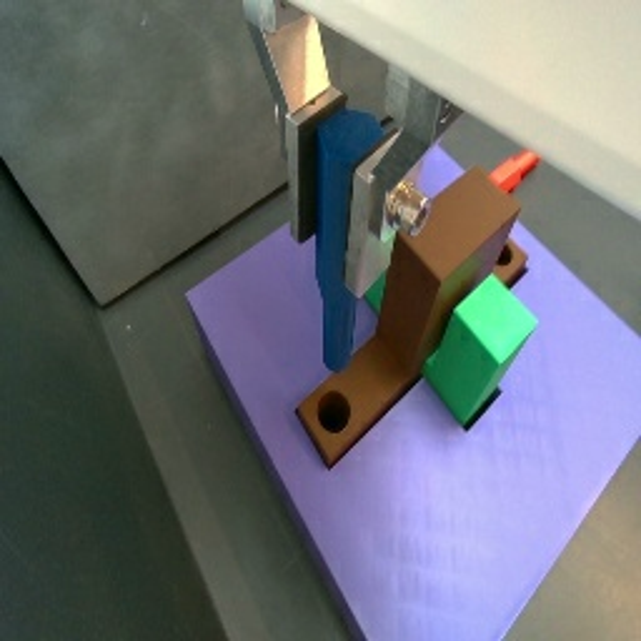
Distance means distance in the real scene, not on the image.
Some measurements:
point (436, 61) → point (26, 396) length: 21.2 cm
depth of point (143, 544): 21.0 cm
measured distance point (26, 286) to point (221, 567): 18.1 cm
